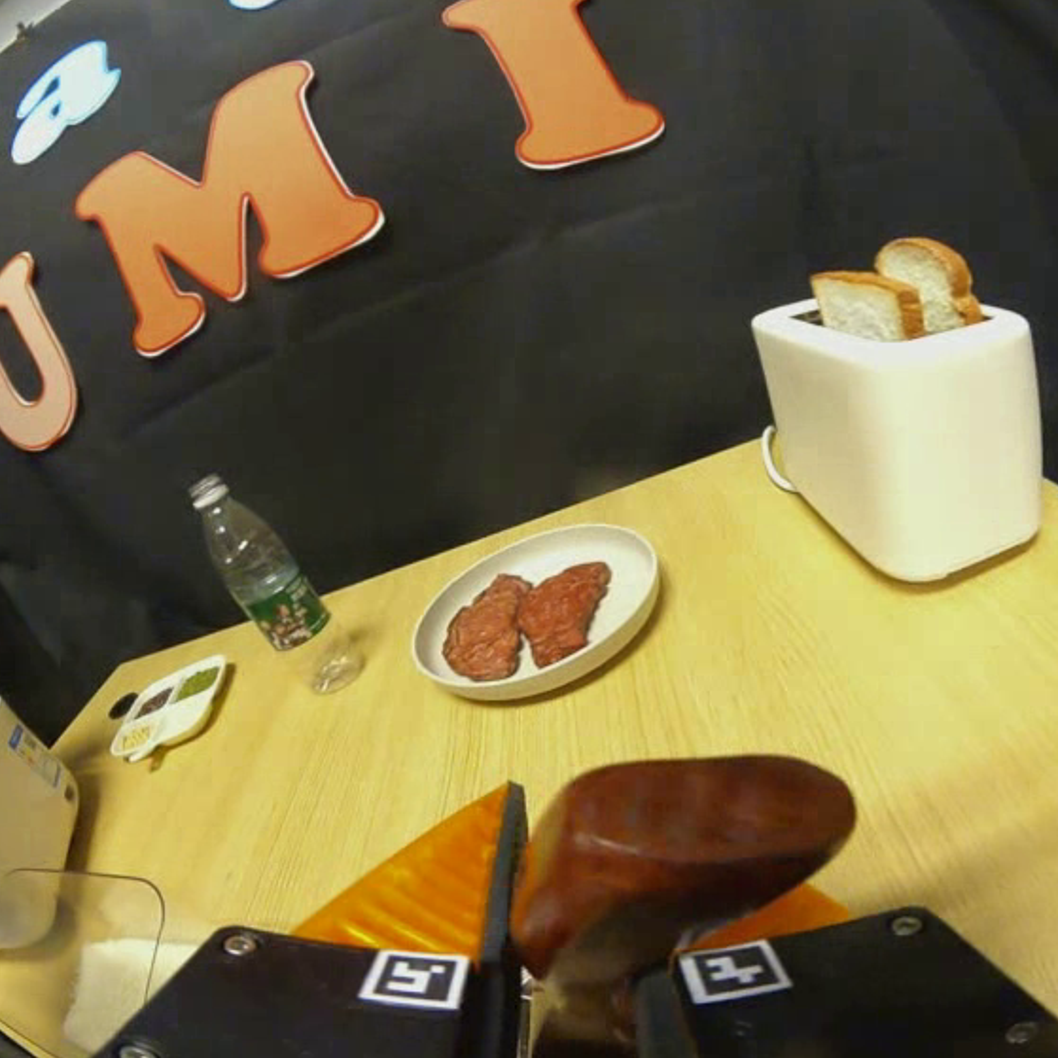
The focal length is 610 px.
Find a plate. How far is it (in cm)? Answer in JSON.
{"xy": [574, 544], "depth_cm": 53.6}
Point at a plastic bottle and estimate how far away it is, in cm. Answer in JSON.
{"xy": [254, 563], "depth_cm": 45.6}
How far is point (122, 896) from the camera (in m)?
0.30
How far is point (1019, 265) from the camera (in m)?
0.51
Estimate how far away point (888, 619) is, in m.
0.32
